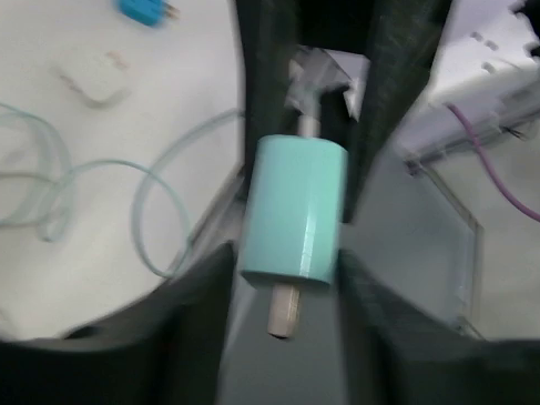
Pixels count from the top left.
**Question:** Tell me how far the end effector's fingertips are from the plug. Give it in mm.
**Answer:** about 28 mm

